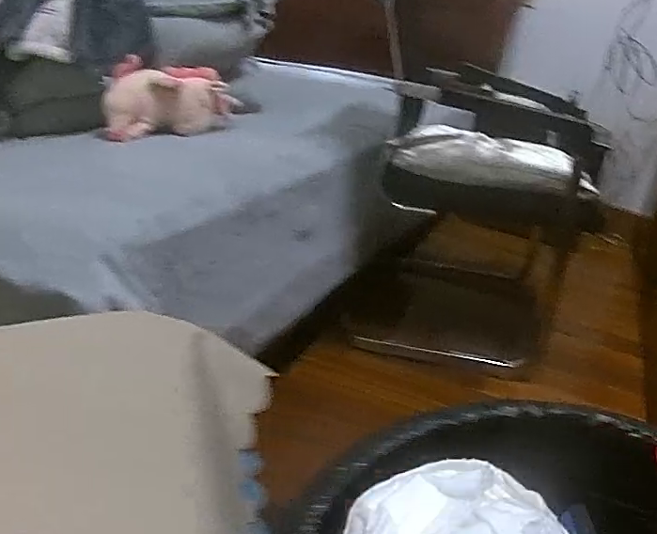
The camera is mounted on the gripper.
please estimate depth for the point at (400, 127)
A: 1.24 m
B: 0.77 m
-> A: 1.24 m
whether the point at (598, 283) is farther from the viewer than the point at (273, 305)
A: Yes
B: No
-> A: Yes
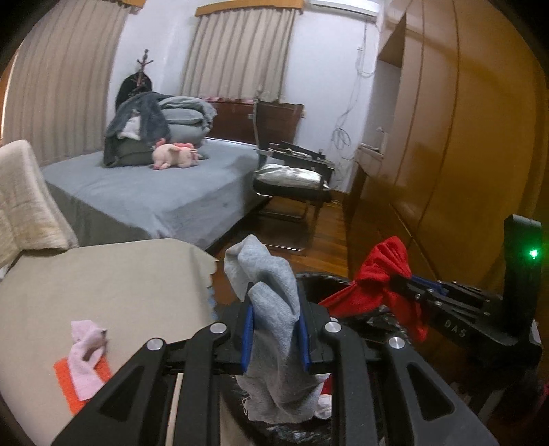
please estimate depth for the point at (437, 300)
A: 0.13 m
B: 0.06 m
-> A: 0.13 m
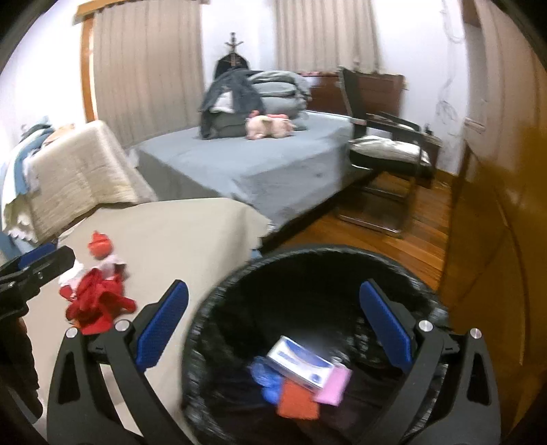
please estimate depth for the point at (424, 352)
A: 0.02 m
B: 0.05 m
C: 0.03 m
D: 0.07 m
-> B: 0.05 m
